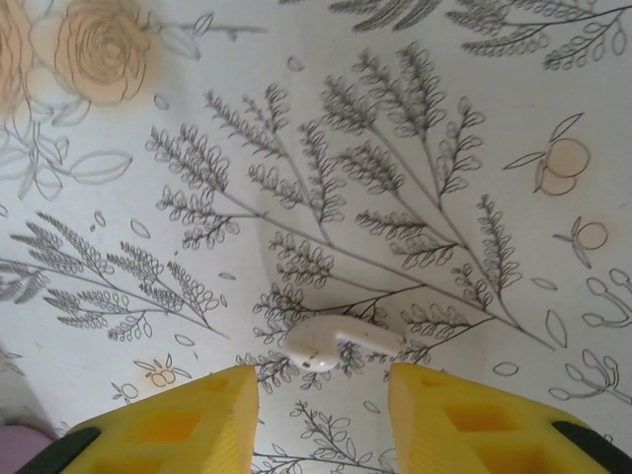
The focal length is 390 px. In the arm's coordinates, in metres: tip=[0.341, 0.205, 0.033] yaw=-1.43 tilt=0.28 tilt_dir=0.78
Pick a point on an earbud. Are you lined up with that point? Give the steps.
Earbud: at (318, 337)
Going straight down, the gripper lands at: (330, 359)
Offset right in the image ≈ -0.003 m
Offset up in the image ≈ 0.005 m
Image right, in the arm's axes = (cos(yaw), sin(yaw)) = (cos(-1.43), sin(-1.43)) = (0.140, -0.990)
Image up, in the arm's axes = (-sin(yaw), cos(yaw)) = (0.990, 0.140)
Move = offset right × image right + offset up × image up = -0.003 × (0.140, -0.990) + 0.005 × (0.990, 0.140) = (0.005, 0.004) m
Goal = tip + move = (0.341, 0.205) + (0.005, 0.004) = (0.346, 0.209) m
Length of the move = √(0.005² + 0.004²) = 0.006 m
Lined up (within 0.02 m)? 0.006 < 0.02, so yes
